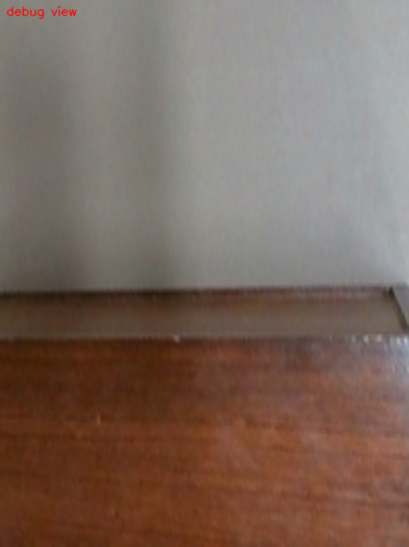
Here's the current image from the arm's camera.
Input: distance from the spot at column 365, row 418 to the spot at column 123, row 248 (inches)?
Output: 10.8 in.
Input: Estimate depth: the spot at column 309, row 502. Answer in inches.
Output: 13.9 in.
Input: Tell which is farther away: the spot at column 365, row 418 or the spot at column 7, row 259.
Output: The spot at column 7, row 259.
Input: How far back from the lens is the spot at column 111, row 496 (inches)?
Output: 14.6 in.
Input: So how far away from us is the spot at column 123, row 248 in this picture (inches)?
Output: 22.6 in.
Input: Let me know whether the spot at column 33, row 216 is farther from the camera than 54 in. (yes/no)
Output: No.
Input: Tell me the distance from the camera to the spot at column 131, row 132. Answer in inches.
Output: 22.2 in.
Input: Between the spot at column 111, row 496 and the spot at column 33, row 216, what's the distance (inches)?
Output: 10.7 in.
